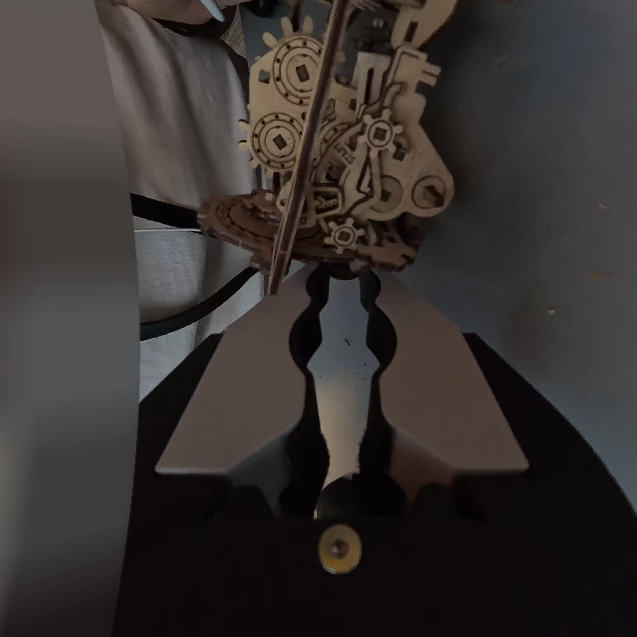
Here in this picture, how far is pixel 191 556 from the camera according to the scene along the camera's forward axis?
53mm

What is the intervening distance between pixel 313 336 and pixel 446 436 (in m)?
0.05

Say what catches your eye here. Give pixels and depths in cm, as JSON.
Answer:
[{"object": "model", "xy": [382, 140], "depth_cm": 8.7}, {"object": "thin wooden strip", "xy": [321, 102], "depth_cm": 8.0}]

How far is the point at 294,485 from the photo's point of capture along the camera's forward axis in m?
0.24

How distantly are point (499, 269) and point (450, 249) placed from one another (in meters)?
0.02

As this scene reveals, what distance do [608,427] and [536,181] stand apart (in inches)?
2.91

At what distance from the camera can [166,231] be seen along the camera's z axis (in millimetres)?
259

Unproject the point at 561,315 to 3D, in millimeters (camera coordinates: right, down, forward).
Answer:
(73, -1, 104)

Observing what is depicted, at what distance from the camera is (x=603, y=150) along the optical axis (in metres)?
0.09

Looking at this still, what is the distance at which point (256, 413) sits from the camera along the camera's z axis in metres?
0.08

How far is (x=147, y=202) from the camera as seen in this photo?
254 mm

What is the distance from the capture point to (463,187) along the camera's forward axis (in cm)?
12.3

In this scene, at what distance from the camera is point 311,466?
265 millimetres

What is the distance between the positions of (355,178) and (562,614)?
8.9 cm

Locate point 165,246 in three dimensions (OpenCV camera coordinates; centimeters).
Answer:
(-10.4, -5.1, 26.0)
